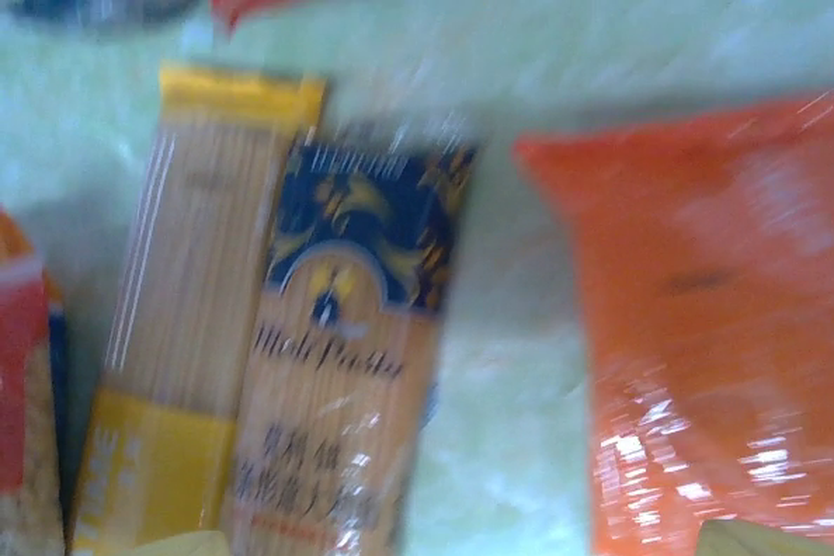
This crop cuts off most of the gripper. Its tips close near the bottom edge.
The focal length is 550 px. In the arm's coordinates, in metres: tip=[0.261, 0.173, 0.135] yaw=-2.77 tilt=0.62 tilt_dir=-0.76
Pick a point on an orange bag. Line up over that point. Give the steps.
Orange bag: pixel (735, 237)
Spot straight below the gripper: (558, 468)
Offset right in the image ≈ 0.059 m
Offset up in the image ≈ 0.069 m
Image right, in the arm's axes = (cos(yaw), sin(yaw)) = (cos(-2.77), sin(-2.77)) = (-0.932, -0.363)
Image up, in the arm's axes = (-sin(yaw), cos(yaw)) = (0.363, -0.932)
Move = offset right × image right + offset up × image up = 0.059 × (-0.932, -0.363) + 0.069 × (0.363, -0.932) = (-0.030, -0.086) m
New position = tip + move = (0.261, 0.173) + (-0.030, -0.086) = (0.231, 0.087) m
Length of the move = √((-0.030)² + (-0.086)²) = 0.091 m
Lined up before moving (within 0.02 m)? 0.091 ≥ 0.02, so no
